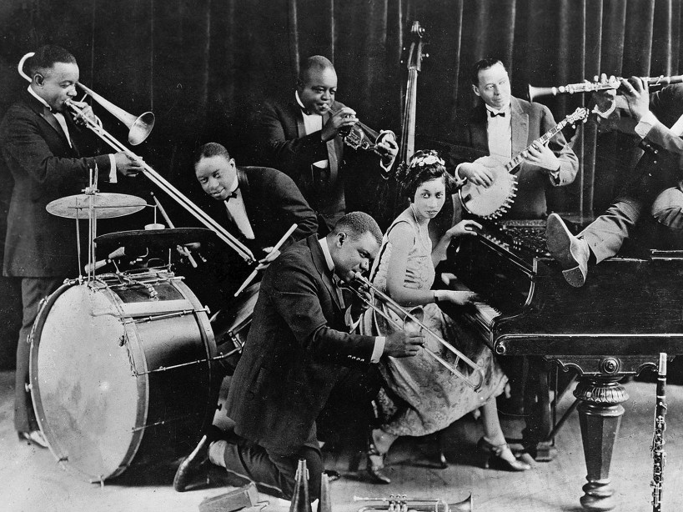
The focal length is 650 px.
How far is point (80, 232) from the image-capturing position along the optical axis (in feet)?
11.3

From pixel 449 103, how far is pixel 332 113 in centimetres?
61

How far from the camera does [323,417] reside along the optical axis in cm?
334

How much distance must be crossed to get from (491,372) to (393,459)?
0.68m

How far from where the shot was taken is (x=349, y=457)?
3.37 metres

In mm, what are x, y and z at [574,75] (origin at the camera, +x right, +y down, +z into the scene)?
(1211, -940, 3374)

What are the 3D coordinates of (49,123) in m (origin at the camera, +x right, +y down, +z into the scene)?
(-1.51, -0.68, 3.46)

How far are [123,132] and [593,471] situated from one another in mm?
2969

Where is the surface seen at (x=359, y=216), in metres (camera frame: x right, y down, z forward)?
(0.09, -0.20, 3.36)

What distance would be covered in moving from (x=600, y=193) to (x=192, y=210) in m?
2.13

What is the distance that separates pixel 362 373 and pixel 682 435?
69.8 inches

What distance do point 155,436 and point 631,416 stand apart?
246 centimetres

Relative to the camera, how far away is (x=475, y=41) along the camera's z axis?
11.1ft

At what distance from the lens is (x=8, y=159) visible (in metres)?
3.47

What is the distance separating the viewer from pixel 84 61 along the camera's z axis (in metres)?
3.47

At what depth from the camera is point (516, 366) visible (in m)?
3.32

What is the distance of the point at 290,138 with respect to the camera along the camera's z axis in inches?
135

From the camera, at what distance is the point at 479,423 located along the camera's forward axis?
3371 millimetres
